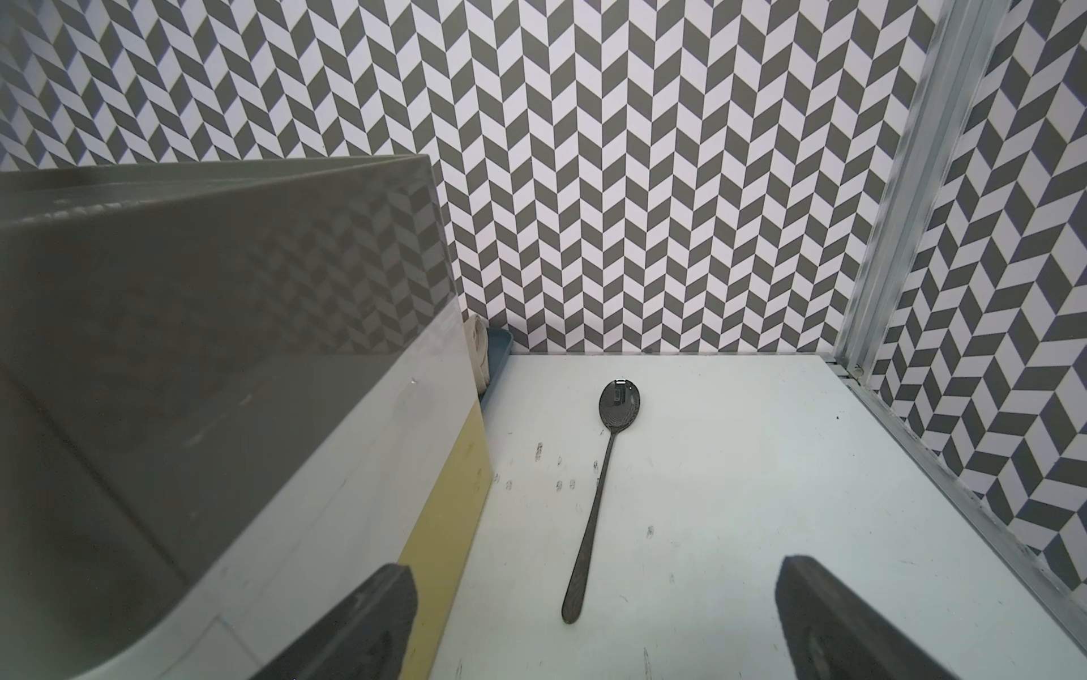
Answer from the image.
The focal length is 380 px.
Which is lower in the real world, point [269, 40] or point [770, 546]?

point [770, 546]

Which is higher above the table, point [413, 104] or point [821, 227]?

point [413, 104]

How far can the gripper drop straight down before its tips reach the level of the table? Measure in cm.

approximately 17.1cm

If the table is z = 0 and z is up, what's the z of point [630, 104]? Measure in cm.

approximately 28.9cm

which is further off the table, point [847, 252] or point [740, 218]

point [740, 218]

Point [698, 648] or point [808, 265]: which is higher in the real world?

point [808, 265]

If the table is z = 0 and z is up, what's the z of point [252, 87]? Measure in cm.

approximately 31.7cm

